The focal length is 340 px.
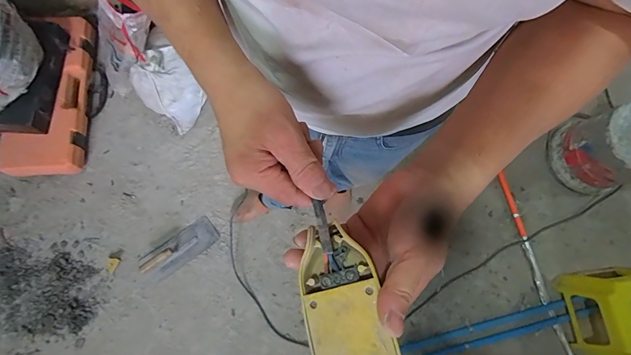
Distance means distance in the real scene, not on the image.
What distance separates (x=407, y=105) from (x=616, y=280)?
3.841ft

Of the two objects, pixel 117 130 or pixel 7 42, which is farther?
pixel 117 130

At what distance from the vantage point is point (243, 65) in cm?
25.2

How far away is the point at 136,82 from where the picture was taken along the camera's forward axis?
1.15 metres

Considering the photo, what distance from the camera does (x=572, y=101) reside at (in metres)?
0.26

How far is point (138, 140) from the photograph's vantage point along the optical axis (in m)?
1.30

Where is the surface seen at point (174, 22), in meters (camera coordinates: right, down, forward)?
(-0.111, -0.121, 0.264)

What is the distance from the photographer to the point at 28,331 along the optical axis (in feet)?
3.63

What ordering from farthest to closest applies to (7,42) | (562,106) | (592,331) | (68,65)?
(68,65) > (592,331) > (7,42) > (562,106)

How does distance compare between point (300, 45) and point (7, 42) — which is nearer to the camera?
point (300, 45)

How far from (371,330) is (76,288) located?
49.87 inches

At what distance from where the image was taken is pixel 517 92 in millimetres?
268

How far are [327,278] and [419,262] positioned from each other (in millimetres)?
70

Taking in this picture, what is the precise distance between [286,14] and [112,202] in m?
1.22

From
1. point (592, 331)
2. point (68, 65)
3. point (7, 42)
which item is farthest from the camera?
point (68, 65)

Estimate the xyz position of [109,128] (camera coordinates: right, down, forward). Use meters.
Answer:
(-0.785, -0.186, 1.285)

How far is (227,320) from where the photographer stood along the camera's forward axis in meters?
1.15

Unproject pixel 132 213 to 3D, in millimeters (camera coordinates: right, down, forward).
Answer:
(-666, 131, 1227)

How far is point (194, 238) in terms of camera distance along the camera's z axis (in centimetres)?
120.8

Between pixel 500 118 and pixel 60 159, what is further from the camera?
pixel 60 159

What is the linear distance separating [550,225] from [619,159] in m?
0.33

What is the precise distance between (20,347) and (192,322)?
54.1 centimetres

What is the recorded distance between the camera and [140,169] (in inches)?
49.80
